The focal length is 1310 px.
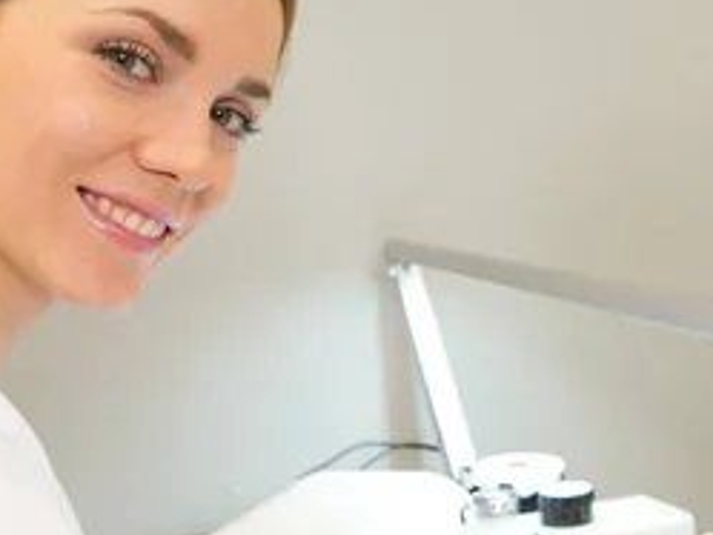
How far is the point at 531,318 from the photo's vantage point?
203cm

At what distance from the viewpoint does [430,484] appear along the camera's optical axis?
1.41m

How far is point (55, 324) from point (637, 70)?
100 centimetres

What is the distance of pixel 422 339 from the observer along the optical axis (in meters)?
1.79

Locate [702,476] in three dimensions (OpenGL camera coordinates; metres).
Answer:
(0.61, -0.37, -2.23)

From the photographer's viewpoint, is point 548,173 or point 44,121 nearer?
point 44,121

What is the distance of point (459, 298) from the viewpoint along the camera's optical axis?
6.56ft

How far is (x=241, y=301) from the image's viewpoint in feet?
6.00

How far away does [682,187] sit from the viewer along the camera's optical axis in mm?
2158

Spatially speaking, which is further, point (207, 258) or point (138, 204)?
point (207, 258)

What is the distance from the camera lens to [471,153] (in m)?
1.96

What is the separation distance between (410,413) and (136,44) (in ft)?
3.94

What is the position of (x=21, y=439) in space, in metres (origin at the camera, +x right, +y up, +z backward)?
(-0.18, -0.09, -0.72)

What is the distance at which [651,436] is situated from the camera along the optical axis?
7.08 feet

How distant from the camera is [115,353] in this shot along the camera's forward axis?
1761mm

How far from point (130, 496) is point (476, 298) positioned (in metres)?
0.59

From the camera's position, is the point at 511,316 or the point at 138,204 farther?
the point at 511,316

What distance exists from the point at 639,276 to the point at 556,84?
356 millimetres

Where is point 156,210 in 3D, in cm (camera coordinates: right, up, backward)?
(-13, 4, -87)

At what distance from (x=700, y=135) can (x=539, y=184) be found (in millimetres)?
343

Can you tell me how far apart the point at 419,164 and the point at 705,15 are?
24.1 inches
